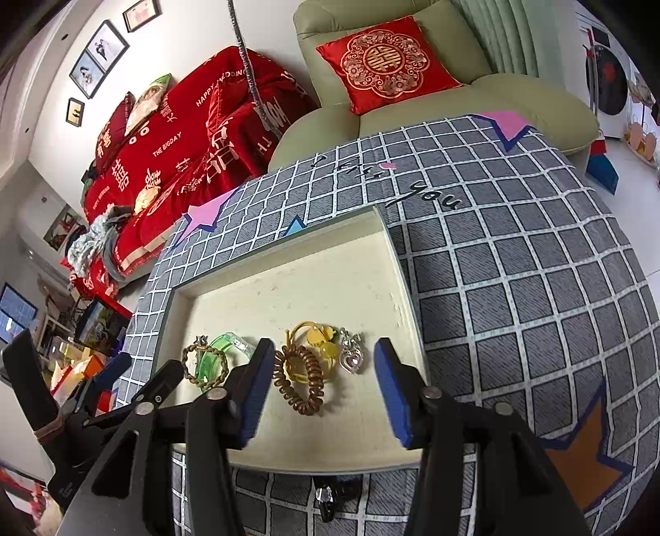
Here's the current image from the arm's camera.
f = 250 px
1. Distance between point (271, 284) and point (394, 469) please
(Unit: centimetres)
About 21.2 cm apart.
2. Is point (117, 344) at less than 100 cm from the camera?
yes
3. Can you tell me which is farther away, point (278, 460) or point (394, 469)?
Point (278, 460) is more distant.
